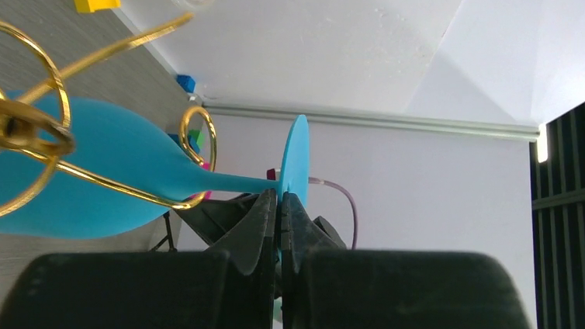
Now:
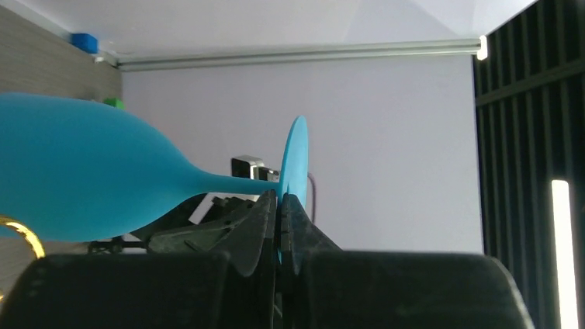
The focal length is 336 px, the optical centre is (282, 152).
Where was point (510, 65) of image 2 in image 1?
[574, 170]
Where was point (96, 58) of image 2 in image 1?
[190, 97]
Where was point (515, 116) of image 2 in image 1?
[581, 224]
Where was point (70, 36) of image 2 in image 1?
[176, 76]
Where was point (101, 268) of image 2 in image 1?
on the gripper
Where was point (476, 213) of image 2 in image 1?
[532, 305]
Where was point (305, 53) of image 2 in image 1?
[367, 119]
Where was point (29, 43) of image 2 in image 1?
[151, 74]
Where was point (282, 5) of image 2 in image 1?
[356, 72]
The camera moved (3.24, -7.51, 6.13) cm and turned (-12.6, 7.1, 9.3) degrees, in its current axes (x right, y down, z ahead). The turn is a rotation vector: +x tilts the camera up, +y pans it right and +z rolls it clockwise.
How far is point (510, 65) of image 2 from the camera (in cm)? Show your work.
Same point in image 1: (574, 170)
Lens distortion: small
With the camera's turn undone = (574, 170) rotated by (12.6, -7.1, -9.3) degrees = (508, 56)
Disparity in y = 56 - 65 = -9 px, too small to triangulate
Depth ≈ 239.1 cm
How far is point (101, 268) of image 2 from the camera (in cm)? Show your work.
Same point in image 1: it moves with the camera, so can't triangulate
Depth ≈ 3.3 cm
